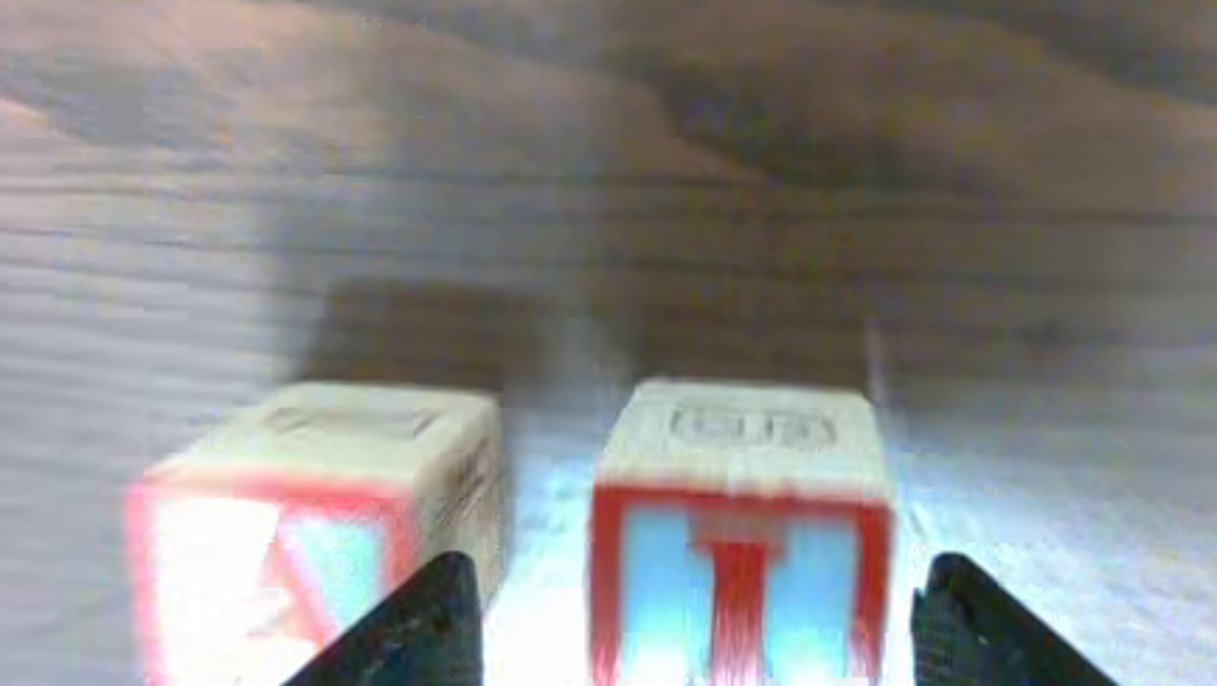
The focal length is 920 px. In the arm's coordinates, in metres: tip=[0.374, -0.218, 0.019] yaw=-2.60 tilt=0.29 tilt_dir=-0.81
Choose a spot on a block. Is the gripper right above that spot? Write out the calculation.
Block: at (743, 479)
Spot straight below the gripper: (680, 608)
Gap right in the image ~ 0.006 m
Gap up in the image ~ 0.016 m
Image right, in the arm's axes = (cos(yaw), sin(yaw)) = (cos(-2.60), sin(-2.60)) = (-0.857, -0.516)
Image up, in the arm's axes = (-sin(yaw), cos(yaw)) = (0.516, -0.857)
Move = gap right * image right + gap up * image up = 0.006 * (-0.857, -0.516) + 0.016 * (0.516, -0.857) = (0.003, -0.017) m
Target = tip + move = (0.374, -0.218) + (0.003, -0.017) = (0.377, -0.235) m
Length of the move = sqrt(0.003**2 + (-0.017)**2) = 0.017 m
Lined up (within 0.02 m)? 0.017 < 0.02, so yes
